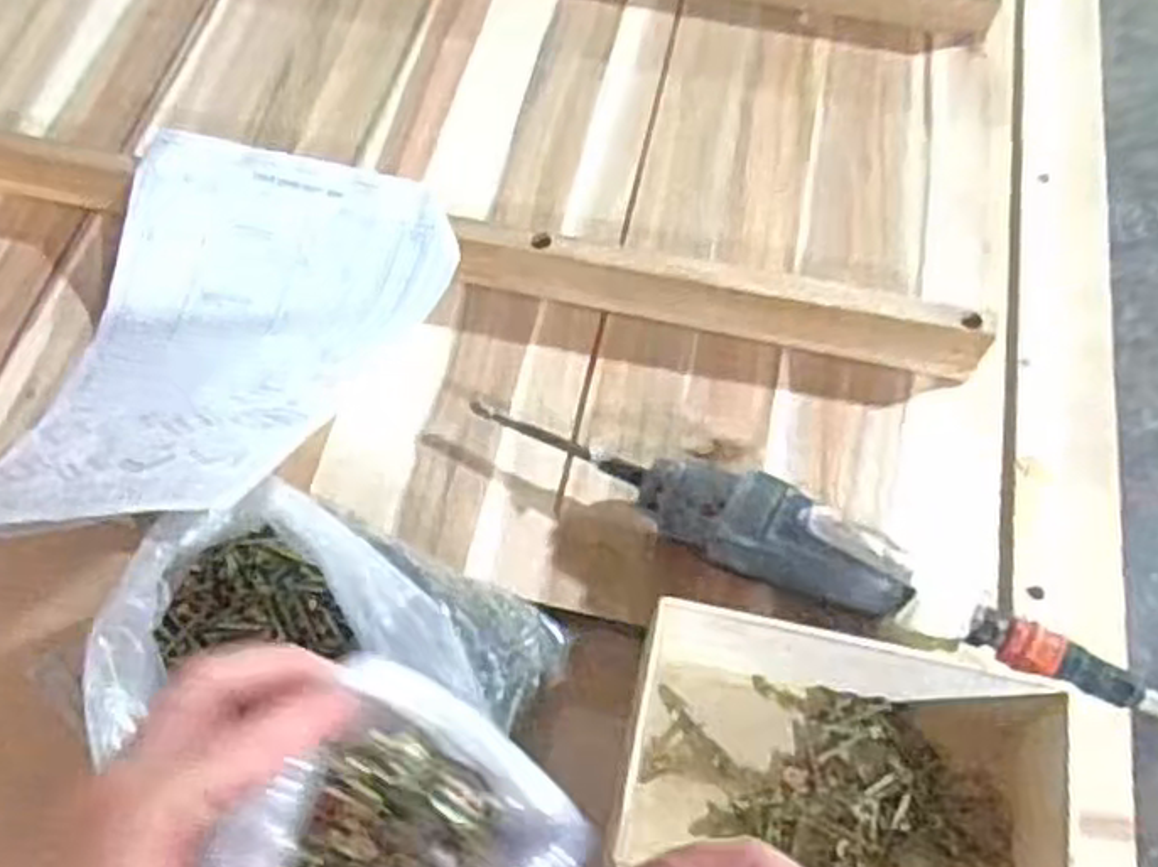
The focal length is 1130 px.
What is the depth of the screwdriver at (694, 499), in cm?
59.0
